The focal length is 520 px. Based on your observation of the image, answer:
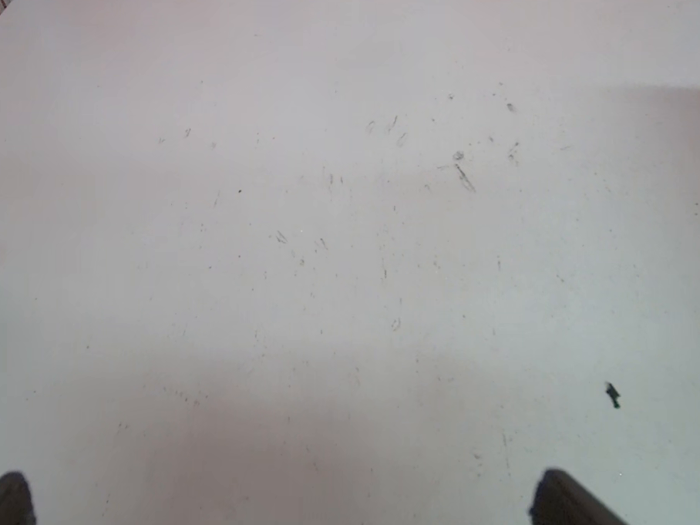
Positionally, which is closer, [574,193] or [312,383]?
[312,383]

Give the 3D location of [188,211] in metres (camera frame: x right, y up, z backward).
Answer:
(-0.075, 0.022, -0.229)

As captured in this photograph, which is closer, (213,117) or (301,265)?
(301,265)

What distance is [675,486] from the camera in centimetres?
17.2

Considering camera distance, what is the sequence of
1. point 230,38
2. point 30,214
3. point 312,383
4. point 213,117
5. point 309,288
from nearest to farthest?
1. point 312,383
2. point 309,288
3. point 30,214
4. point 213,117
5. point 230,38

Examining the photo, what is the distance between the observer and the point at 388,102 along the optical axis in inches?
10.58

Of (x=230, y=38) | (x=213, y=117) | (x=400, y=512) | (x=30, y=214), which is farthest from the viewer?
(x=230, y=38)

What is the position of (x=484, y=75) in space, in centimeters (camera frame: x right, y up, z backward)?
(7.0, 9.4, -28.0)

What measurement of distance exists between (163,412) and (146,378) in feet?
0.048

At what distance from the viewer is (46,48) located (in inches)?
12.04

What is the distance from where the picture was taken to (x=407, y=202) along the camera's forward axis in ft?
0.760

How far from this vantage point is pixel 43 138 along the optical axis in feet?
0.845

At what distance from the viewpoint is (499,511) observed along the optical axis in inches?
6.57

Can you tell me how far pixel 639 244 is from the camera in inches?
8.64

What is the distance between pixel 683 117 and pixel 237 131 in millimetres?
212

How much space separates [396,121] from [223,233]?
4.08 inches

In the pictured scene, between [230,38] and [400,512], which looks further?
[230,38]

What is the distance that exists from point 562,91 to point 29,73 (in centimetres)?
30.7

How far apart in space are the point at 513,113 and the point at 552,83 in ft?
0.104

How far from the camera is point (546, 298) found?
206 millimetres

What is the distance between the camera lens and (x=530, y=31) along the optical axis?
0.991ft

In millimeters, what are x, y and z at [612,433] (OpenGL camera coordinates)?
(80, -49, -180)

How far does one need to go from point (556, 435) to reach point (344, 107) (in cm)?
16.8
